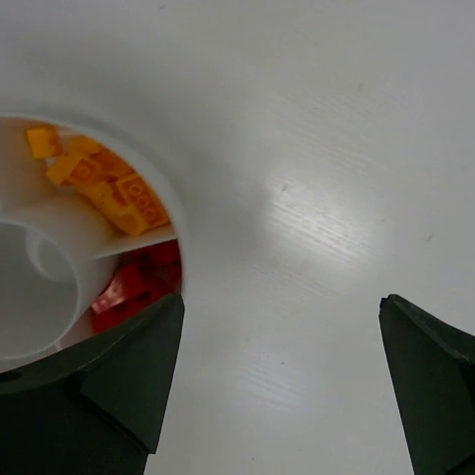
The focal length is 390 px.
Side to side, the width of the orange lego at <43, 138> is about 1.6cm.
